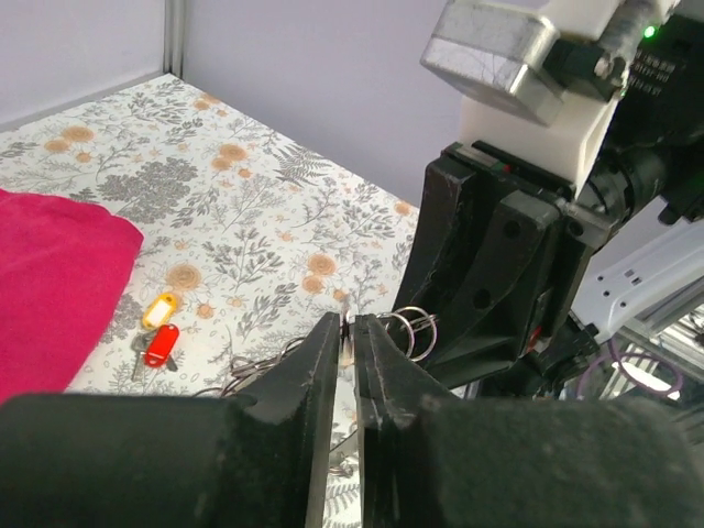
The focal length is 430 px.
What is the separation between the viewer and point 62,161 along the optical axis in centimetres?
57.2

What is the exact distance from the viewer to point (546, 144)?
0.156 m

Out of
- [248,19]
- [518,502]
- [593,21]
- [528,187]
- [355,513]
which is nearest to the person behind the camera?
[518,502]

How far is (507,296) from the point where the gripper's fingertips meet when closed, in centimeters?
8.2

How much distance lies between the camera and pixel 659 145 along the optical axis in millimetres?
187

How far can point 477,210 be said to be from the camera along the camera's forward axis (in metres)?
0.183

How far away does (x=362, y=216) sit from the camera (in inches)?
27.71

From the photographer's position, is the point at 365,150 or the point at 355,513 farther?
the point at 365,150

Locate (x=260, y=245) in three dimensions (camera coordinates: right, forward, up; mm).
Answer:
(-129, 586, 32)

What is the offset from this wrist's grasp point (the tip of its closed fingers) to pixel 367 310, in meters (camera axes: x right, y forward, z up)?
(0.021, 0.423, -0.036)

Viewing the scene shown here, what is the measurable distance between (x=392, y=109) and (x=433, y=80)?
86mm

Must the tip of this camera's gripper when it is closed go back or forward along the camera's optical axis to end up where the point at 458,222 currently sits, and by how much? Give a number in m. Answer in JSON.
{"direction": "forward", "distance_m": 0.033}

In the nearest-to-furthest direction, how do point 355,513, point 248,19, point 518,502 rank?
point 518,502, point 355,513, point 248,19

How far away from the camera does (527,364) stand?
49.6cm

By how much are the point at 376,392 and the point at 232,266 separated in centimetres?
48.9

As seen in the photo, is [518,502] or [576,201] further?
[576,201]

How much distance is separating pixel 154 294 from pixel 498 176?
0.429 m

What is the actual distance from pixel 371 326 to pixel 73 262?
43.6 cm

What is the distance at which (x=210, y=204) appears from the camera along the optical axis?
60.9 cm

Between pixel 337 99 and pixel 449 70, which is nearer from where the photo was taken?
pixel 449 70

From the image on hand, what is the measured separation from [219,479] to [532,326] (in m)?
0.185

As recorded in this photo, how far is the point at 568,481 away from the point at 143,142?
73.7cm

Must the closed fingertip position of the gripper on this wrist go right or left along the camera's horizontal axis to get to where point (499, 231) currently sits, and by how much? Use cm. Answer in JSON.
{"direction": "right", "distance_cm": 5.9}

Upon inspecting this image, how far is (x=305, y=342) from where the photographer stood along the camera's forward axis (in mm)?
111

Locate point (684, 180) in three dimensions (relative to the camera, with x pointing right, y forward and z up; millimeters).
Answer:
(169, 216, 45)

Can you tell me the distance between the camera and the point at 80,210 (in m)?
0.487

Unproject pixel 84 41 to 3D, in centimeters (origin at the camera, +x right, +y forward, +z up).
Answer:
(-41.8, 65.2, 35.2)
